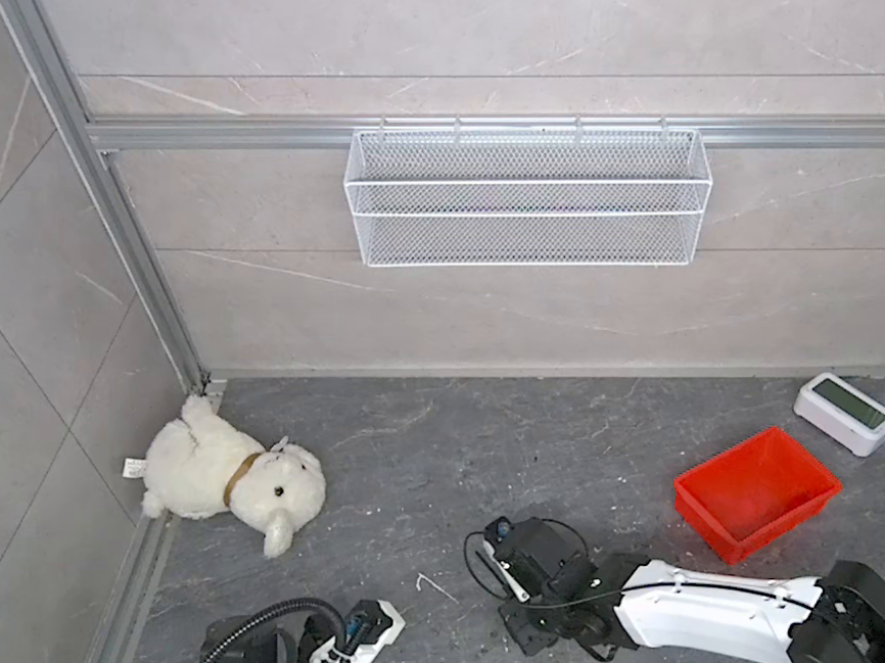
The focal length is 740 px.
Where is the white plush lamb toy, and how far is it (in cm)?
(195, 466), 100.1 cm
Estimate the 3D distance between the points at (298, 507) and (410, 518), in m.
0.15
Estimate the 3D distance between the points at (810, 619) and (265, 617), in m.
0.39
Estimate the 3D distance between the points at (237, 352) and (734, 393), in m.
0.82
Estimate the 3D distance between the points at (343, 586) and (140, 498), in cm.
30.5
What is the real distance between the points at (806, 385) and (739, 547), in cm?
34.3
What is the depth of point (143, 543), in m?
1.09
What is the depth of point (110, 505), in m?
1.04
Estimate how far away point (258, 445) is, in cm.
104.2
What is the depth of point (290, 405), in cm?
119.9
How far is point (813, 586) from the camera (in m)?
0.54
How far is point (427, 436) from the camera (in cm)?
115.8
